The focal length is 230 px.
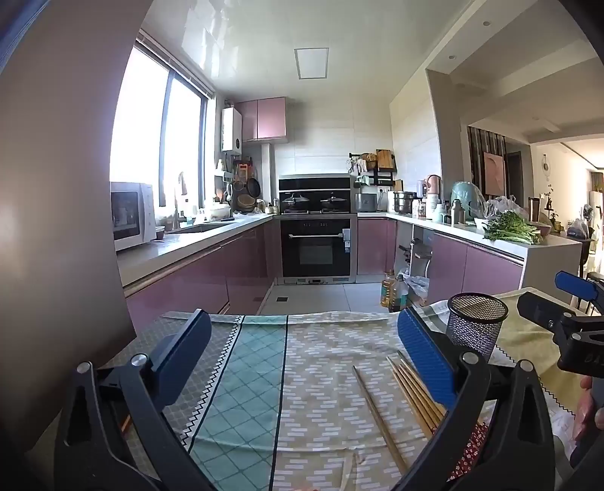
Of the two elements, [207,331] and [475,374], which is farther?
[207,331]

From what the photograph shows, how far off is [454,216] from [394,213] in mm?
1003

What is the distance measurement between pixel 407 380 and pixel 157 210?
1.561 meters

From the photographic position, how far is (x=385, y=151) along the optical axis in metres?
2.748

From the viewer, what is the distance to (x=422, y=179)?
6.731 feet

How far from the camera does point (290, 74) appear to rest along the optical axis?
1948mm

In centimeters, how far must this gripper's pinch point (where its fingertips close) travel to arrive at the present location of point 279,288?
242.2

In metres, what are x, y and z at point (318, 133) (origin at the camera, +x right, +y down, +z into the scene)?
(0.192, -1.445, 2.796)

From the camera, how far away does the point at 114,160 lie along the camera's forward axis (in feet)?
3.223

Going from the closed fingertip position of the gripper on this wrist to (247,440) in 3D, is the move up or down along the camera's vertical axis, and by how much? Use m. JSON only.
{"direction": "down", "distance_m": 0.160}

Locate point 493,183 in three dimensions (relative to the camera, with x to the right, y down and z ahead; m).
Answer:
(3.033, -0.973, 2.697)

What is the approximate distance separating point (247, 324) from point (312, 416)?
0.766ft

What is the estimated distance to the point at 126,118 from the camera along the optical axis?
100.3 cm

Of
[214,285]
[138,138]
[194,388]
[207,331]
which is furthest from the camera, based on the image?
[138,138]

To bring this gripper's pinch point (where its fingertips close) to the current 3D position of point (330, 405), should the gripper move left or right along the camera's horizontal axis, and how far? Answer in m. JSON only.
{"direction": "right", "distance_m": 0.031}

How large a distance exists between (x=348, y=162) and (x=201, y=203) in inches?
73.12

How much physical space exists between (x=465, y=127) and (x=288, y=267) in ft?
11.133

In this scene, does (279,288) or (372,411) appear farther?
(279,288)

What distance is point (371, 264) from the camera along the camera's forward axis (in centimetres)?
251.9

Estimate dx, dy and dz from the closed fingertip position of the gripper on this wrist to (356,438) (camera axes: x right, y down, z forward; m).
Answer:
(0.052, 0.158, 0.036)

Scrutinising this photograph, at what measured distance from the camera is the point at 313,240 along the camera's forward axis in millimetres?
2500

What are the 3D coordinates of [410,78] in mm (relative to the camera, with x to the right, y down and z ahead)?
(1130, -1757, 1813)

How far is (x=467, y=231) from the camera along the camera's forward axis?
3.070ft

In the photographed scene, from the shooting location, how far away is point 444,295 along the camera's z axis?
121.5cm

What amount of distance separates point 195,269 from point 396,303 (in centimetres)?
157.4

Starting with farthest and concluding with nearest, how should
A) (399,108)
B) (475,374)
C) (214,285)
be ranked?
1. (399,108)
2. (214,285)
3. (475,374)

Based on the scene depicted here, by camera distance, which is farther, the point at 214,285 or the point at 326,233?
the point at 326,233
